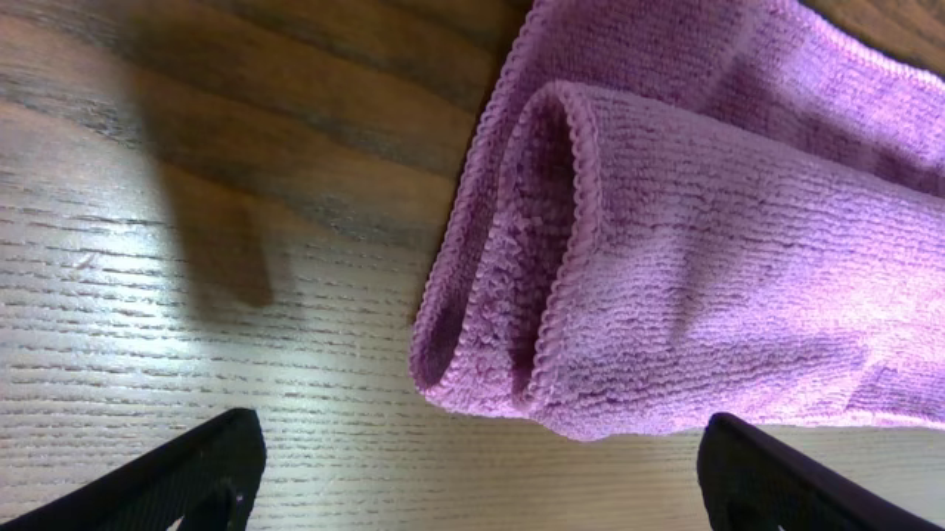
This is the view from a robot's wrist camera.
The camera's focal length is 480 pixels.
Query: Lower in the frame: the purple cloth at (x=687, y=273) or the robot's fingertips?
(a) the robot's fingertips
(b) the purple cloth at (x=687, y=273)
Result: (a)
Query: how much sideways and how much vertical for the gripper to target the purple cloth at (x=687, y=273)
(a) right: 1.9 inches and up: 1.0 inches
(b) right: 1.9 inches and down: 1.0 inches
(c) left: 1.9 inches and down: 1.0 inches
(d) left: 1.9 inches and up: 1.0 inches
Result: (a)
